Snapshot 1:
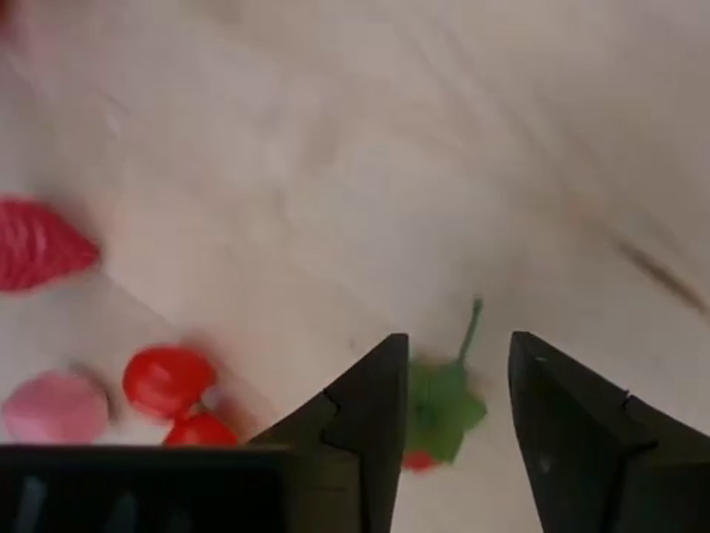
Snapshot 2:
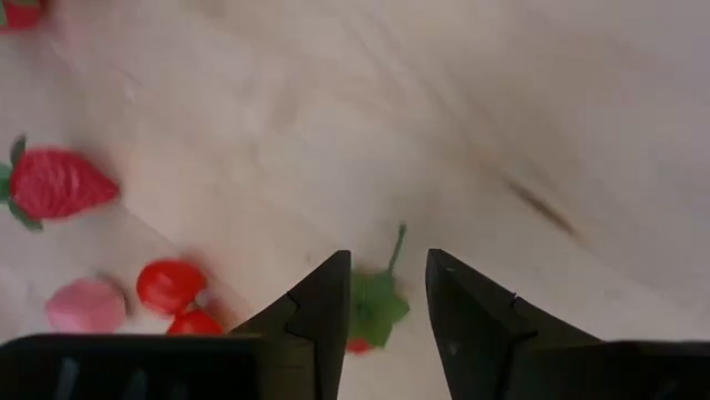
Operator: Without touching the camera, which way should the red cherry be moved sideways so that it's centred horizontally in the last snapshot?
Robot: right
